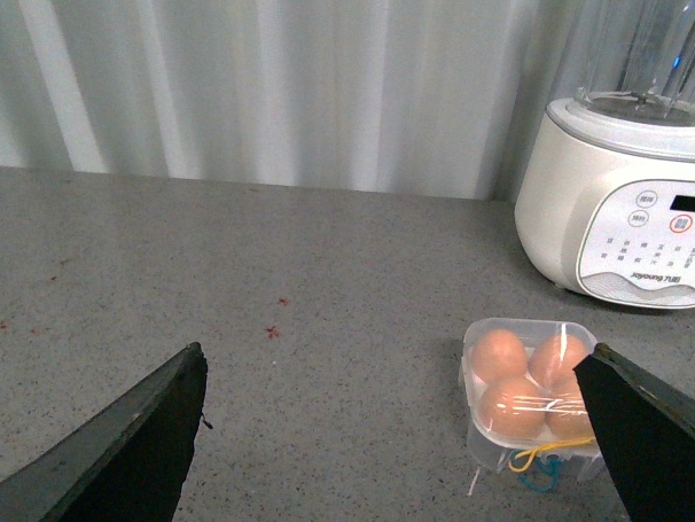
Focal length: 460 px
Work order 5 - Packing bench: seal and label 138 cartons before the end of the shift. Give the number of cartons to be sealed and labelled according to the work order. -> 138 cartons
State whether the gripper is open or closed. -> It is open.
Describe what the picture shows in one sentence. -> A gripper's two dark fingers reach over a speckled grey surface that holds a clear plastic container of brown eggs and a white kitchen appliance, with a pale curtain behind.
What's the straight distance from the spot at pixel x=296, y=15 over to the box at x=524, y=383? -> 52.9 centimetres.
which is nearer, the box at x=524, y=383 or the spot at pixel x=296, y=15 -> The box at x=524, y=383.
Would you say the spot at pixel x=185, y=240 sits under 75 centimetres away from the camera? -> Yes.
